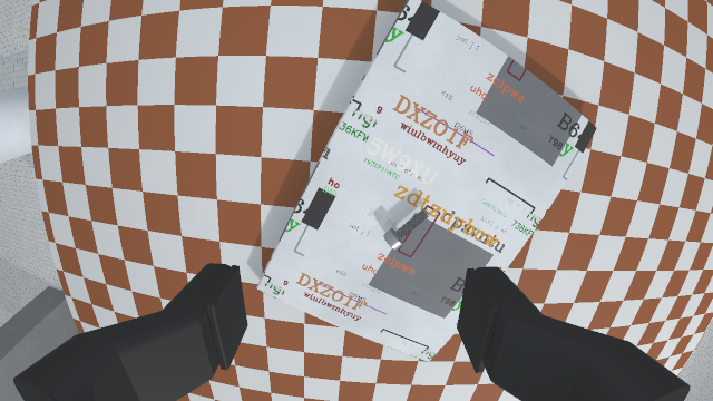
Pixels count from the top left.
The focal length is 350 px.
* **shift to point the gripper at the book at pixel (x=438, y=158):** Right: 4.6 cm, up: 2.8 cm.
* **the point at (x=664, y=41) vs the bolt at pixel (x=403, y=230) closer to fingers:** The bolt at pixel (x=403, y=230).
* **the point at (x=523, y=162) vertical misalignment, end effector frame:** Up: 2.8 cm.
* **Image vertical correction to aim the gripper at the point at (x=147, y=38):** Up.
* **the point at (x=523, y=162) left/right from fingers:** Right: 9.7 cm.
